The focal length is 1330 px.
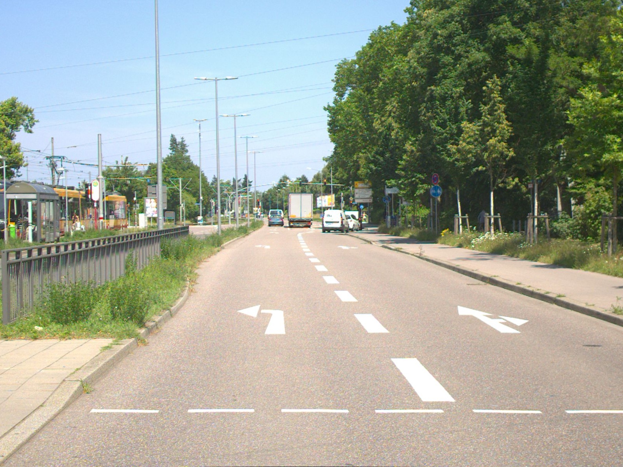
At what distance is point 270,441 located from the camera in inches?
343

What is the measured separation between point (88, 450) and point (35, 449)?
35 centimetres

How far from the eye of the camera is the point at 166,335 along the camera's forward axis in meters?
16.1

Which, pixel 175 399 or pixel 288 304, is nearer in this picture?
pixel 175 399

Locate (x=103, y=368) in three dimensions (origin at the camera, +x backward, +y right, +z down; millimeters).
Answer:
(-11838, -1847, 1194)

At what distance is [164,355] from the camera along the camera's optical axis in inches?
547

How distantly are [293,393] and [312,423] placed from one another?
158 cm

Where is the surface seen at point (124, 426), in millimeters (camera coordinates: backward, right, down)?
(-9304, -1309, 1340)

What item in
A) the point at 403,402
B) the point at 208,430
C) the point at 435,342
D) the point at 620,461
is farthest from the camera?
the point at 435,342

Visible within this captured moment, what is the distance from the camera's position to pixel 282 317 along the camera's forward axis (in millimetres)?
18769

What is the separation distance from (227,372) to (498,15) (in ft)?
171

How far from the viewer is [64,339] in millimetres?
14494

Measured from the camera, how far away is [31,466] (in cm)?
782

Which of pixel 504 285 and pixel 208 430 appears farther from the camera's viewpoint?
pixel 504 285

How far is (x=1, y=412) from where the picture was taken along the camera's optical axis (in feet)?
31.5

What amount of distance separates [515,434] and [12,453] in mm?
3364

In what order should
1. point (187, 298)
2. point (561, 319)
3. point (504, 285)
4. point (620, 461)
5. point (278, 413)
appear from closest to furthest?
point (620, 461) → point (278, 413) → point (561, 319) → point (187, 298) → point (504, 285)

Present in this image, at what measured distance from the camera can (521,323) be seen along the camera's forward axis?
1818 cm

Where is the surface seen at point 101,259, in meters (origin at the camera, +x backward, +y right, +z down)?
(-22.06, -3.47, 0.43)

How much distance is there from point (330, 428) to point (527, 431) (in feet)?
4.47

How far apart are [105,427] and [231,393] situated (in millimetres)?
1830

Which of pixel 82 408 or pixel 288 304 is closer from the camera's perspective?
pixel 82 408

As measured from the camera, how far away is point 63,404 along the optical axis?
1007 cm
